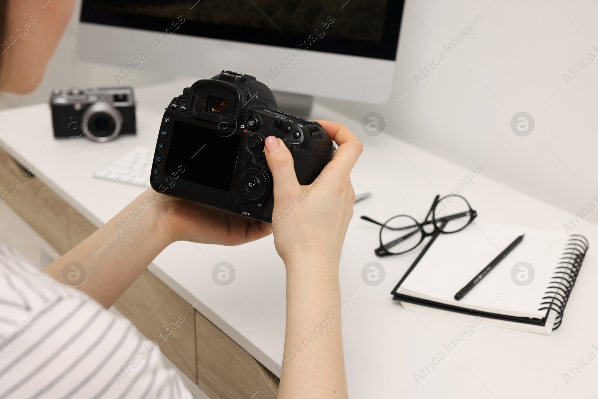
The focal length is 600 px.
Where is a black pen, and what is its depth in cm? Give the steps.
Location: (487, 269)
Endpoints: (455, 299), (524, 234)
Size in the image = √((524 − 455)² + (299 − 234)²) = 95 px
Actual size ≈ 9.4 cm
Depth = focal length × actual size / size in the image = 600 × 9.4 / 95 = 59.4 cm
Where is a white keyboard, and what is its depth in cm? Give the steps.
Location: (130, 167)
Endpoints: (94, 176), (153, 159)
Size in the image = √((153 − 94)² + (176 − 159)²) = 61 px
Actual size ≈ 8.1 cm
Depth = focal length × actual size / size in the image = 600 × 8.1 / 61 = 79.7 cm
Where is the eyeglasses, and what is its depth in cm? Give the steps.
Location: (432, 225)
Endpoints: (374, 250), (470, 207)
Size in the image = √((470 − 374)² + (250 − 207)²) = 105 px
Actual size ≈ 12.0 cm
Depth = focal length × actual size / size in the image = 600 × 12.0 / 105 = 68.6 cm
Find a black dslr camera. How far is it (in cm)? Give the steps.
Location: (231, 146)
Endpoints: (157, 146), (333, 146)
Size in the image = 333 − 157 = 176 px
Actual size ≈ 16.4 cm
Depth = focal length × actual size / size in the image = 600 × 16.4 / 176 = 55.9 cm
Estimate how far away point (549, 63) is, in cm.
73.1
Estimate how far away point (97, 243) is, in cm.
60.2
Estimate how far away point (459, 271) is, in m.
0.60
